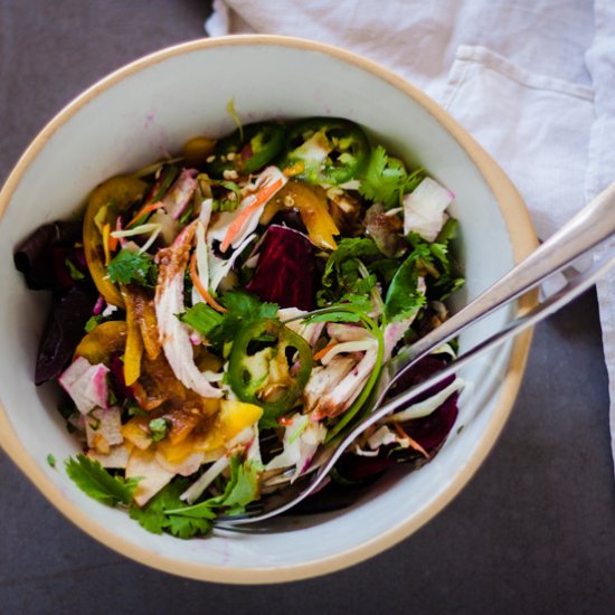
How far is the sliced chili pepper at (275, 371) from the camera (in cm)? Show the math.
Opposite edges: (236, 334), (301, 396)
Real span ≈ 3.3 cm
Span in the image = √((301 - 236)² + (396 - 334)²) = 90 px
Focal length ≈ 1130 px
Depth = focal length × real span / span in the image = 1130 × 3.3 / 90 = 41.4 cm
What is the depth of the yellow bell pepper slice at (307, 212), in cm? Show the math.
Opposite edges: (267, 204), (339, 234)
Real span ≈ 3.0 cm
Span in the image = √((339 - 267)² + (234 - 204)²) = 78 px
Depth = focal length × real span / span in the image = 1130 × 3.0 / 78 = 43.5 cm
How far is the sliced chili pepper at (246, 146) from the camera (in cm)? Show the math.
Opposite edges: (207, 167), (286, 128)
Real span ≈ 3.4 cm
Span in the image = √((286 - 207)² + (167 - 128)²) = 88 px
Depth = focal length × real span / span in the image = 1130 × 3.4 / 88 = 43.7 cm
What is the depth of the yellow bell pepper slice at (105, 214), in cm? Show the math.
Opposite edges: (131, 173), (106, 302)
Real span ≈ 5.0 cm
Span in the image = √((131 - 106)² + (302 - 173)²) = 131 px
Depth = focal length × real span / span in the image = 1130 × 5.0 / 131 = 43.1 cm
